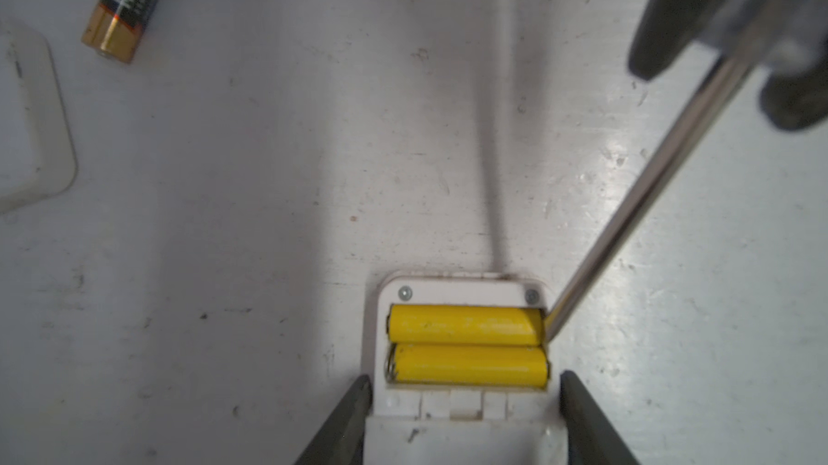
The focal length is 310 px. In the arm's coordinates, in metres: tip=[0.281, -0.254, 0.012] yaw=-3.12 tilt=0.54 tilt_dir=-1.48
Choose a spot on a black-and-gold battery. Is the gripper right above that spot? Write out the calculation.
Black-and-gold battery: at (119, 18)
Going straight down, the gripper lands at: (449, 390)
Gap right in the picture ≈ -0.106 m
Gap up in the picture ≈ 0.109 m
Picture right, in the arm's axes = (cos(yaw), sin(yaw)) = (cos(-3.12), sin(-3.12)) = (-1.000, -0.022)
Picture up, in the arm's axes = (-sin(yaw), cos(yaw)) = (0.022, -1.000)
Move = gap right * picture right + gap up * picture up = -0.106 * (-1.000, -0.022) + 0.109 * (0.022, -1.000) = (0.108, -0.107) m
Target = tip + move = (0.281, -0.254) + (0.108, -0.107) = (0.389, -0.361) m
Distance to move = sqrt(0.108^2 + (-0.107)^2) = 0.152 m
Lined up (within 0.02 m)? 0.152 >= 0.02, so no
